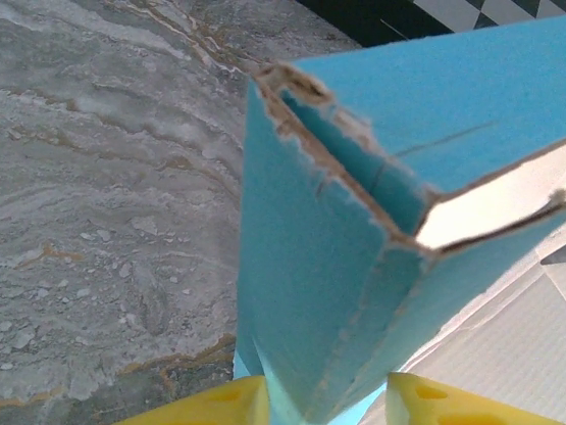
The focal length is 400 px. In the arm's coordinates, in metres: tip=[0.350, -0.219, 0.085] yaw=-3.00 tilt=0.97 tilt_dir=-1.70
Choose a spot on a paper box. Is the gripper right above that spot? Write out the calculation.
Paper box: pixel (325, 266)
Spot straight below the gripper: (260, 417)
Error right in the image ≈ -0.018 m, ignoring height (the point only appears right of the landing spot because of the viewpoint)
Error up in the image ≈ 0.010 m
Image right, in the arm's axes = (cos(yaw), sin(yaw)) = (cos(-3.00), sin(-3.00)) = (-0.990, -0.141)
Image up, in the arm's axes = (-sin(yaw), cos(yaw)) = (0.141, -0.990)
Move = error right * image right + error up * image up = -0.018 * (-0.990, -0.141) + 0.010 * (0.141, -0.990) = (0.019, -0.007) m
Target = tip + move = (0.350, -0.219) + (0.019, -0.007) = (0.369, -0.226) m
Length of the move = sqrt(0.019^2 + (-0.007)^2) = 0.02025 m
Lined up (within 0.02 m)? 0.02025 >= 0.02, so no
